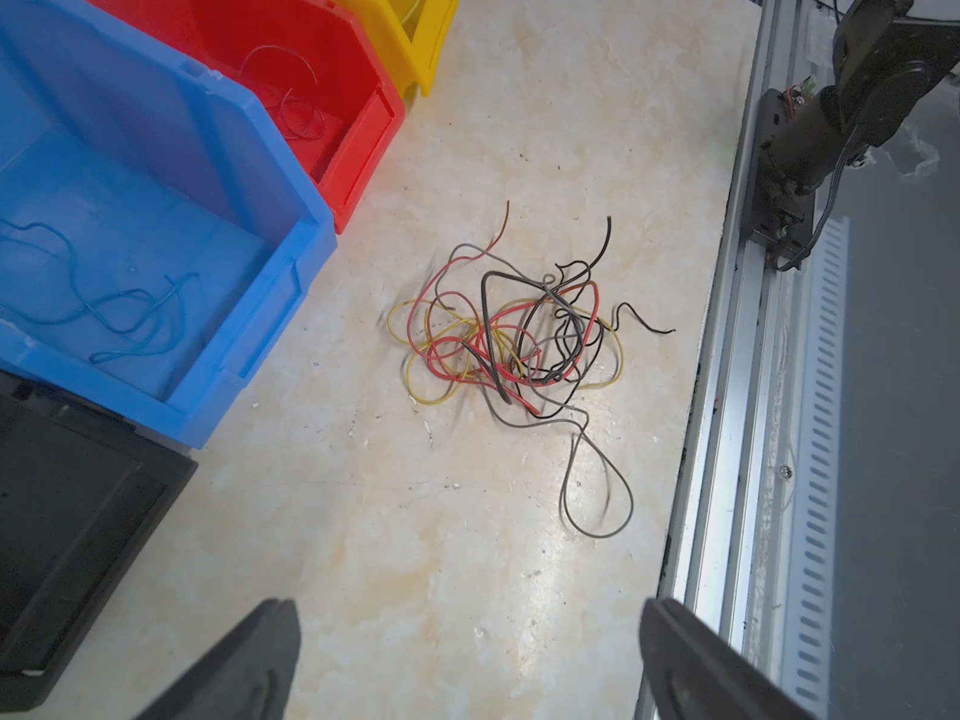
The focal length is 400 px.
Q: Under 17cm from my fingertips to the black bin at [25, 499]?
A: No
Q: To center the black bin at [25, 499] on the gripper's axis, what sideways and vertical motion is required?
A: Left 24.1cm, then down 6.7cm
